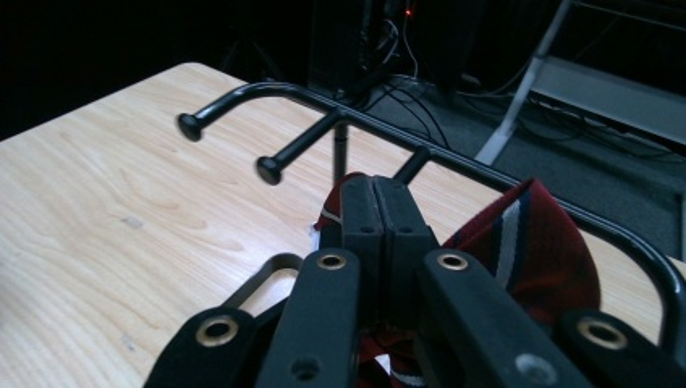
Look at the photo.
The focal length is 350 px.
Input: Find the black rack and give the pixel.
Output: (324, 101)
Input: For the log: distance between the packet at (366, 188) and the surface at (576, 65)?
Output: Can't see any packet
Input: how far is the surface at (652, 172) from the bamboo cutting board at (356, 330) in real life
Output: Not in this picture
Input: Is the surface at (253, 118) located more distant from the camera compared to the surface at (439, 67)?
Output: No
